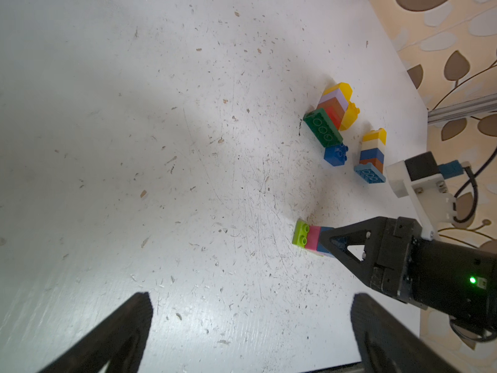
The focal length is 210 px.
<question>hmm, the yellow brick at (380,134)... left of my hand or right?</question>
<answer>Right.</answer>
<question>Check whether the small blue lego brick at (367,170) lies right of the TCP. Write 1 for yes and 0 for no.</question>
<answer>1</answer>
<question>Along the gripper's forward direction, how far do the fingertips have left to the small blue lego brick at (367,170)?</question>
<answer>Roughly 0.299 m.</answer>
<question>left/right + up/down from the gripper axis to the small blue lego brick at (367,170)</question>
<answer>Right by 0.218 m, down by 0.061 m.</answer>
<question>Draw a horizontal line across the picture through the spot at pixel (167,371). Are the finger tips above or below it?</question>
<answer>Above.</answer>
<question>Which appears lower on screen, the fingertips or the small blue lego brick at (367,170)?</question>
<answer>The fingertips.</answer>
